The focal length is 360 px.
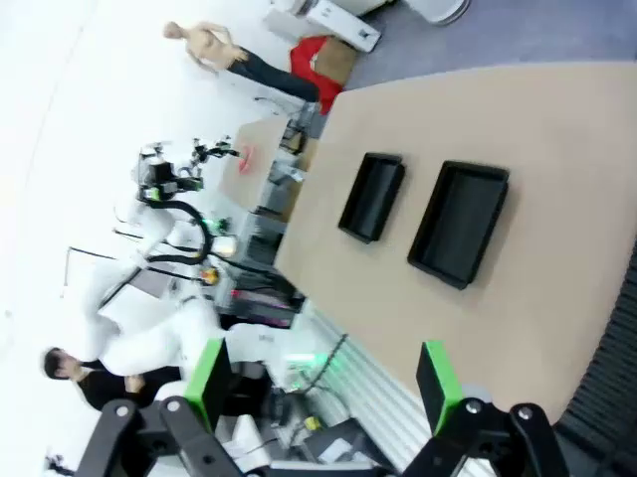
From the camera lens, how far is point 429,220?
1.903ft

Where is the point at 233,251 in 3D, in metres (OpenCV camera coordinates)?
(-0.491, 0.029, 2.007)

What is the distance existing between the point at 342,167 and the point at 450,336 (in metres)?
0.552

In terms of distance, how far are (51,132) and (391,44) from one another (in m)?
2.957

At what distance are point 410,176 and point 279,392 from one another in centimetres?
81.4

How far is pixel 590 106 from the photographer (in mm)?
370

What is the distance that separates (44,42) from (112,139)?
47.10 inches

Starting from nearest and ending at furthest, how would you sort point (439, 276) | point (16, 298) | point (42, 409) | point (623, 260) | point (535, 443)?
1. point (535, 443)
2. point (623, 260)
3. point (439, 276)
4. point (16, 298)
5. point (42, 409)

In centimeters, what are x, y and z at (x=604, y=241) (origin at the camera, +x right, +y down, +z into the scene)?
(34.6, -0.6, 33.3)

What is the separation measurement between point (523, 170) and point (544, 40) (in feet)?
4.992

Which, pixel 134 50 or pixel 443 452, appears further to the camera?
pixel 134 50

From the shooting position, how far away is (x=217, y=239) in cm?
204.1

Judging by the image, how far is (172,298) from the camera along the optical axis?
113.33 inches

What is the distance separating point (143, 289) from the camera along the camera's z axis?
116.04 inches

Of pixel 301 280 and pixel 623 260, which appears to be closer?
pixel 623 260

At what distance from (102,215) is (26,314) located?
4.016ft

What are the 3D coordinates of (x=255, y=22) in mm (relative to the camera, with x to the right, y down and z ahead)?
(-628, -2216, 2990)

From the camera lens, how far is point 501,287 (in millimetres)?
453

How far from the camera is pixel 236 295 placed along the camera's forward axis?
2119mm

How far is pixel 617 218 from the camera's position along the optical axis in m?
0.322

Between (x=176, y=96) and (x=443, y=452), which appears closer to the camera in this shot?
(x=443, y=452)

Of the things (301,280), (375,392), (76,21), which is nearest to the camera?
(375,392)

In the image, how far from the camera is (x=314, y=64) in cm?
285.7
